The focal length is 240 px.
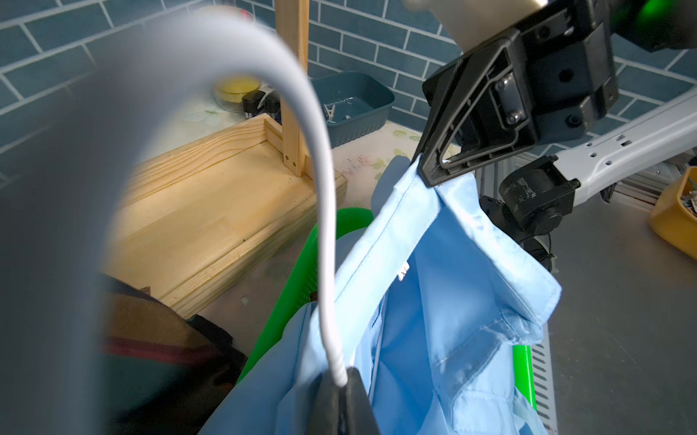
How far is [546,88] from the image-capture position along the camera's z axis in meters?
0.147

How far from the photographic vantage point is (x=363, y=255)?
11.8 cm

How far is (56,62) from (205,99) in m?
0.230

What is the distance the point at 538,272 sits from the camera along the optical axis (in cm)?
15.3

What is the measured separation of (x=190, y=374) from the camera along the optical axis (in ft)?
0.765

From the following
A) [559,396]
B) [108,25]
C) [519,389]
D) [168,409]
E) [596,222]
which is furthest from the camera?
[596,222]

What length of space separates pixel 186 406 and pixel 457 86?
1.071 ft

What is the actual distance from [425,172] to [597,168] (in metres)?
0.344

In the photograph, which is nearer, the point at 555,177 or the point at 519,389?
the point at 519,389

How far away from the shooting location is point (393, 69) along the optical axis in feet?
2.009

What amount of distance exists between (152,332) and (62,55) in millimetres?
488

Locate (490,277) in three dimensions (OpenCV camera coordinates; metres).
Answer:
(0.098, 0.027, 0.159)

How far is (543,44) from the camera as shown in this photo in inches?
5.53

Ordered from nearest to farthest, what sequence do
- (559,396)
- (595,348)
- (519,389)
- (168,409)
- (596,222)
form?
(168,409), (519,389), (559,396), (595,348), (596,222)

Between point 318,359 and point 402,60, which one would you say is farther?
point 402,60

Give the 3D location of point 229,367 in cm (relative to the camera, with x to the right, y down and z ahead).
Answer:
(-12.5, 14.1, 27.4)

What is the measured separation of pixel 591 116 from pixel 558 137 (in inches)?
0.64

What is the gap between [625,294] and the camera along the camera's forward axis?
43.8 centimetres

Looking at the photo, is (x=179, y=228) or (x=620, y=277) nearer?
(x=179, y=228)

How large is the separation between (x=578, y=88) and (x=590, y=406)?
410mm

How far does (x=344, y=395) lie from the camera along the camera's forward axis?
7.4cm

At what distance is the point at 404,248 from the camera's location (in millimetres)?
136

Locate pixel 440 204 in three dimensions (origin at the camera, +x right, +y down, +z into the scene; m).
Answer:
(0.062, -0.016, 0.152)
